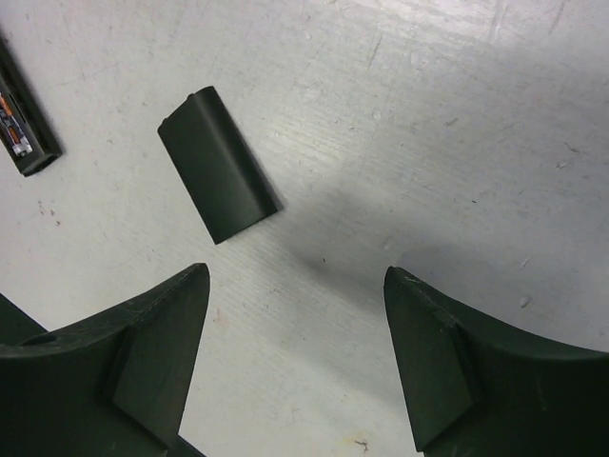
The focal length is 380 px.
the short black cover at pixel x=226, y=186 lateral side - left
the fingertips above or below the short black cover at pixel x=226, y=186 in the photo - below
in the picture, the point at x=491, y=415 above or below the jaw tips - below
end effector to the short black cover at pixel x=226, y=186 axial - 3.7 centimetres
